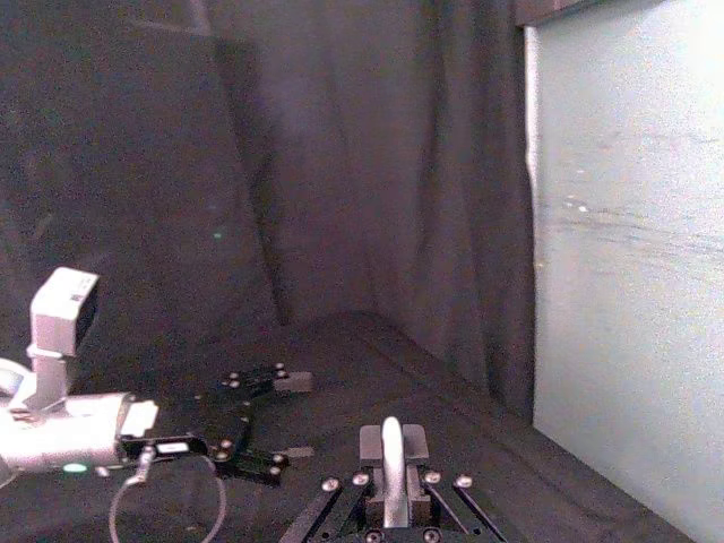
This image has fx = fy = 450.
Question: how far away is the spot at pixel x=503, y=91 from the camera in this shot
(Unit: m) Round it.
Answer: 0.74 metres

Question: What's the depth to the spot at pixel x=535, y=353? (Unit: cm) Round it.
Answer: 88 centimetres

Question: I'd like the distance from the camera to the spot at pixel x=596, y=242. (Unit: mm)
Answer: 709 millimetres

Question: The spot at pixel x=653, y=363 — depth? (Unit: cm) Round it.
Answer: 66 centimetres

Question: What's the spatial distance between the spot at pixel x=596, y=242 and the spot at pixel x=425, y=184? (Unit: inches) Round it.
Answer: 12 inches

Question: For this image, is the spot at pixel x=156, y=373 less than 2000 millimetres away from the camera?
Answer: Yes

